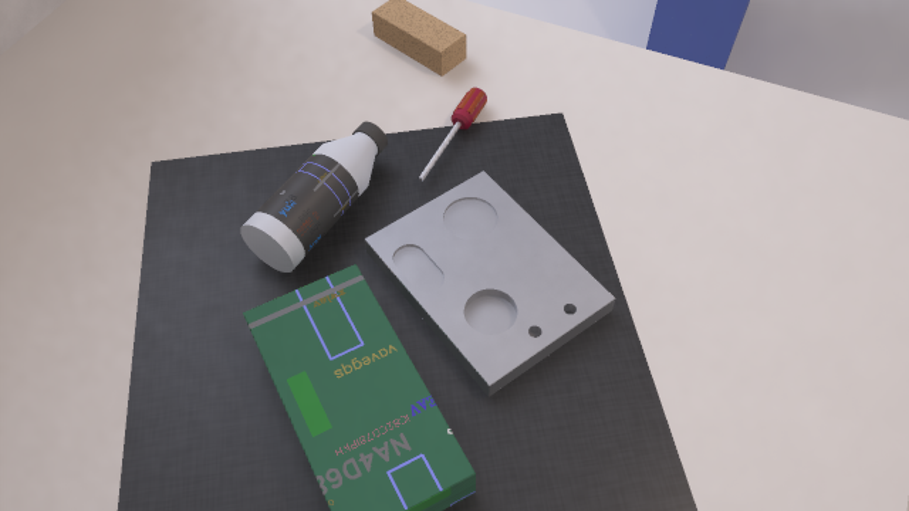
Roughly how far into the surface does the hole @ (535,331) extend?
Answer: approx. 1 centimetre
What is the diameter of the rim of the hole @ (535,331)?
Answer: approx. 1 centimetre
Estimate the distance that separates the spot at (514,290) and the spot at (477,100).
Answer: approx. 22 centimetres
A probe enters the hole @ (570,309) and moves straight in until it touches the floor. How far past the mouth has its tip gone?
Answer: approx. 1 centimetre
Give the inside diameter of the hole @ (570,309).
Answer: approx. 1 centimetre
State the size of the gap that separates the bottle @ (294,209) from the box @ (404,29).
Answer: approx. 12 centimetres
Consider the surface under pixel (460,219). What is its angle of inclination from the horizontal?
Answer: approx. 0°
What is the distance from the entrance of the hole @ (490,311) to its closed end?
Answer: approx. 1 centimetre
